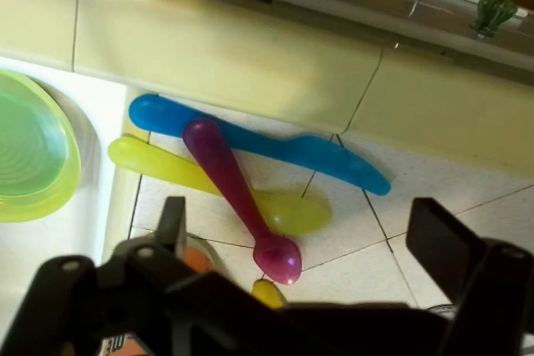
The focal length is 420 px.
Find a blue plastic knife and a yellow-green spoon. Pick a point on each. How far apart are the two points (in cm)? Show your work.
Blue plastic knife: pixel (260, 140), depth ≈ 25.1 cm
Yellow-green spoon: pixel (297, 213), depth ≈ 28.7 cm
Gap across the image ≈ 5.6 cm
Depth gap = 28.7 − 25.1 = 3.6 cm
Total distance = √(gap across the image² + depth gap²) = √(5.6² + 3.6²) = 6.7 cm
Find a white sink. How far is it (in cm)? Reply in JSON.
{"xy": [23, 258], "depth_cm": 55.5}
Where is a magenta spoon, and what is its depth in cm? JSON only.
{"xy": [229, 181], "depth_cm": 25.3}
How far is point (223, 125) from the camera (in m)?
0.245
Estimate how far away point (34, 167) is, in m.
0.408
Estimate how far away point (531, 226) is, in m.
0.302
